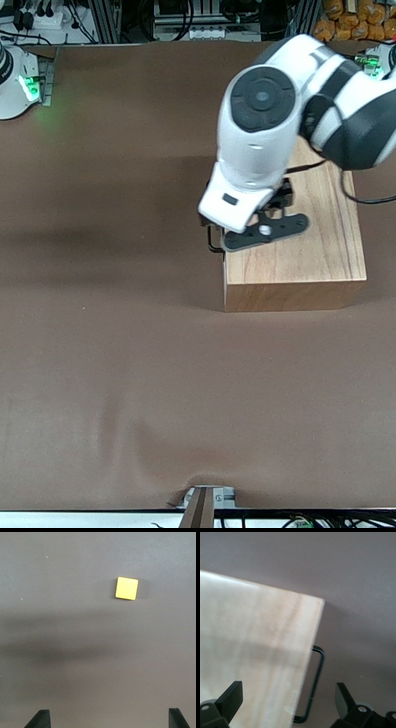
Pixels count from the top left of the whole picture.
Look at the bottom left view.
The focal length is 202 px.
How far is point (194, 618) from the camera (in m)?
0.562
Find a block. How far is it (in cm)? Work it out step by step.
Location: (127, 588)
Edge pixels: (115, 587), (137, 590)
Span in pixels = √((137 − 115)² + (590 − 587)²) = 22 px
Physical span ≈ 5.5 cm
Depth = focal length × physical span ÷ span in pixels = 202 × 5.5 ÷ 22 = 50.5 cm
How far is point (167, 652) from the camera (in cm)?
59.0
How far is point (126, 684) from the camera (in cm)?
62.0
